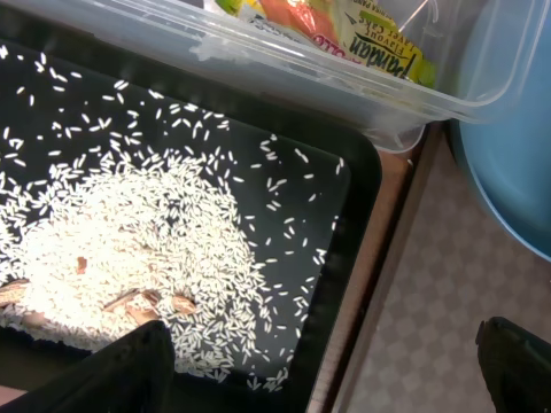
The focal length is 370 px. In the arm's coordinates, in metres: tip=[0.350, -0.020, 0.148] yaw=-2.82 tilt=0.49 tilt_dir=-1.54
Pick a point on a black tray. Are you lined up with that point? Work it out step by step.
Black tray: at (0, 357)
Where the gripper would land: (286, 261)
Error right in the picture ≈ -0.168 m
Error up in the picture ≈ -0.055 m
Picture right, in the arm's axes = (cos(yaw), sin(yaw)) = (cos(-2.82), sin(-2.82)) = (-0.949, -0.316)
Picture up, in the arm's axes = (-sin(yaw), cos(yaw)) = (0.316, -0.949)
Move = error right × picture right + error up × picture up = -0.168 × (-0.949, -0.316) + (-0.055) × (0.316, -0.949) = (0.142, 0.105) m
Goal = tip + move = (0.350, -0.020) + (0.142, 0.105) = (0.492, 0.085) m
Distance to move = √(0.142² + 0.105²) = 0.177 m
Lined up (within 0.02 m)? 0.177 ≥ 0.02, so no
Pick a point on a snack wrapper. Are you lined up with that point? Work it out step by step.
Snack wrapper: at (347, 26)
Where the gripper would land: (286, 261)
Error right in the picture ≈ 0.032 m
Error up in the picture ≈ 0.143 m
Picture right, in the arm's axes = (cos(yaw), sin(yaw)) = (cos(-2.82), sin(-2.82)) = (-0.949, -0.316)
Picture up, in the arm's axes = (-sin(yaw), cos(yaw)) = (0.316, -0.949)
Move = error right × picture right + error up × picture up = 0.032 × (-0.949, -0.316) + 0.143 × (0.316, -0.949) = (0.015, -0.146) m
Goal = tip + move = (0.350, -0.020) + (0.015, -0.146) = (0.365, -0.166) m
Distance to move = √(0.015² + (-0.146)²) = 0.147 m
Lined up (within 0.02 m)? 0.147 ≥ 0.02, so no
